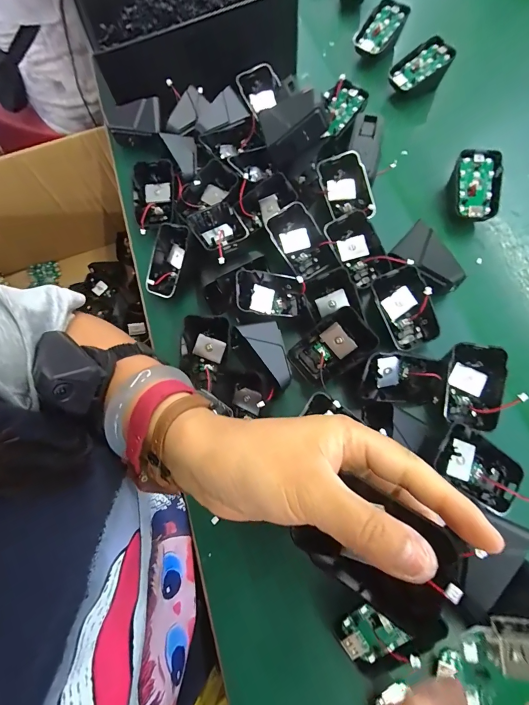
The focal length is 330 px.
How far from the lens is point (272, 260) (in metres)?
0.31

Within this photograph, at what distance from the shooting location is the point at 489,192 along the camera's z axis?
334 millimetres

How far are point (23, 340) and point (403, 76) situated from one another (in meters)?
0.49

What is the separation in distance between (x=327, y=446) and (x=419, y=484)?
0.04 metres

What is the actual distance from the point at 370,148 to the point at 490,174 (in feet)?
0.41

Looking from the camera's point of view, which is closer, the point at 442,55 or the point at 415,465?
the point at 415,465

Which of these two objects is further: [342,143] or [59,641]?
[342,143]

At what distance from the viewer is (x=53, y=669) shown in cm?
13.6

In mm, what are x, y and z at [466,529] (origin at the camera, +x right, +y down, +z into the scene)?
(82, 72, 133)

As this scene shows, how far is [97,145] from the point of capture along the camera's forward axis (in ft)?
1.78

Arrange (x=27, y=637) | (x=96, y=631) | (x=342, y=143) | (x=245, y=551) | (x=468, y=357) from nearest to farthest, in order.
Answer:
(x=27, y=637), (x=96, y=631), (x=468, y=357), (x=245, y=551), (x=342, y=143)

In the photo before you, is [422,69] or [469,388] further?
[422,69]

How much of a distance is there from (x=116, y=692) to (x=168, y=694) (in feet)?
0.19

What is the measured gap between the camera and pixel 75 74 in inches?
25.21

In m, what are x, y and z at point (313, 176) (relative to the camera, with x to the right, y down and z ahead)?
(0.053, -0.192, 0.356)

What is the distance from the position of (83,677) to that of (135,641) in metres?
0.04

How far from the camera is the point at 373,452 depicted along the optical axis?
159 mm

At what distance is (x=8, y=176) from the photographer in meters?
0.55

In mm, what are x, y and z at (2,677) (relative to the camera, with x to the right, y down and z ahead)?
(-97, 120, 121)

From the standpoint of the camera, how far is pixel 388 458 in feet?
0.51

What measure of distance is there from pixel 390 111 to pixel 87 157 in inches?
19.03

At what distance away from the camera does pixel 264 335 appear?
0.28 m

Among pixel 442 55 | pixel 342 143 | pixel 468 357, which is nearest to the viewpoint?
pixel 468 357
